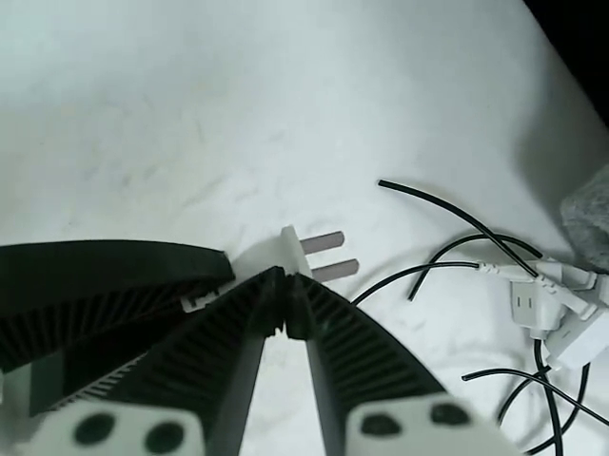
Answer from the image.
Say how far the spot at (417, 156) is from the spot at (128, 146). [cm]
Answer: 21.4 cm
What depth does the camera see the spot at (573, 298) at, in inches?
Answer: 11.3 in
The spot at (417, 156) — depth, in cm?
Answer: 33.7 cm
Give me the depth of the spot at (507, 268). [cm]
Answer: 31.1 cm
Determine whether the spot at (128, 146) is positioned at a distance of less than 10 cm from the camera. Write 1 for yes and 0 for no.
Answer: 0
